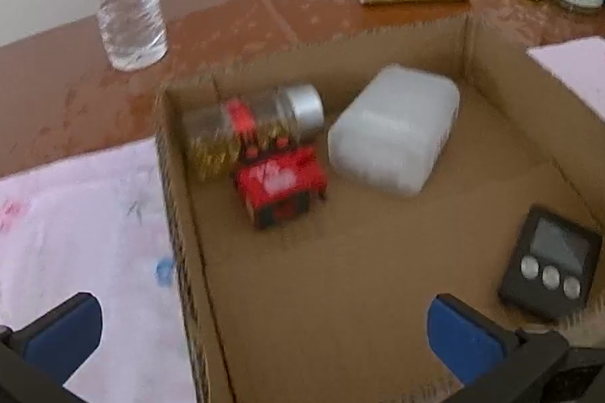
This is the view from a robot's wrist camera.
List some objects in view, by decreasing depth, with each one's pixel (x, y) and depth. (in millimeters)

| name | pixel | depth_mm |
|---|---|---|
| glass spice jar | [218, 137] | 311 |
| white plastic container | [392, 137] | 290 |
| red toy car | [282, 186] | 288 |
| black digital timer | [549, 273] | 240 |

